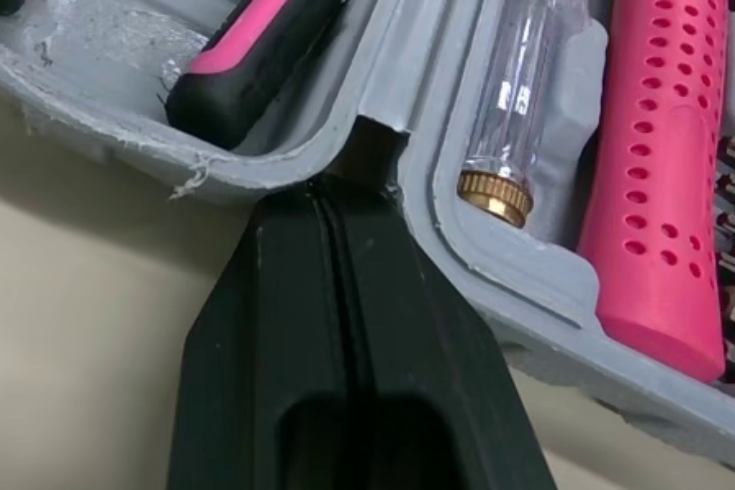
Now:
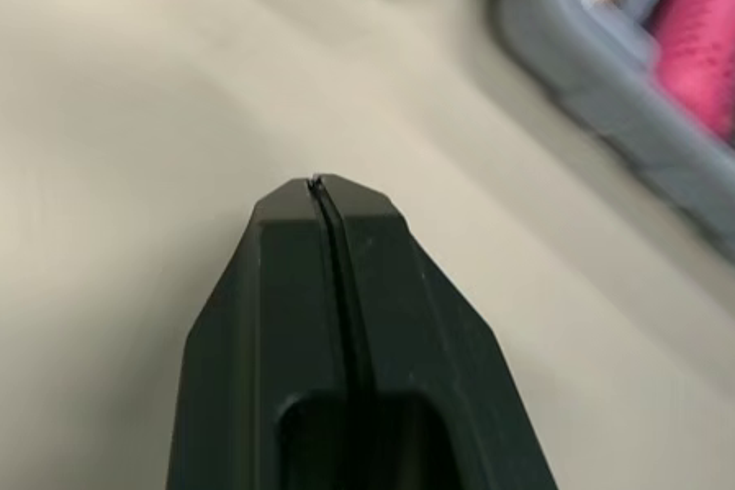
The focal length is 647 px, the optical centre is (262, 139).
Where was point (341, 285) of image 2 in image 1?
on the gripper
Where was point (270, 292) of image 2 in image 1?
on the gripper
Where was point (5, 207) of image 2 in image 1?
out of view
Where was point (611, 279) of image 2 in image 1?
out of view
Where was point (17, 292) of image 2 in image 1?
out of view
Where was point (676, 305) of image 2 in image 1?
out of view
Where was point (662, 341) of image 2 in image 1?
out of view
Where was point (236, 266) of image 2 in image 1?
on the gripper
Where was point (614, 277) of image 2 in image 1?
out of view
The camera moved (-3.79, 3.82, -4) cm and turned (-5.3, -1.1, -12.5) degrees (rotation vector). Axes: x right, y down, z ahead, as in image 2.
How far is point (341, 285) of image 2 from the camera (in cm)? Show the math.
Same point in image 1: it moves with the camera, so can't triangulate
Estimated depth ~ 6.7 cm
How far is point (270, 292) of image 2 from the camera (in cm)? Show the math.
Same point in image 1: it moves with the camera, so can't triangulate
Estimated depth ~ 6.5 cm
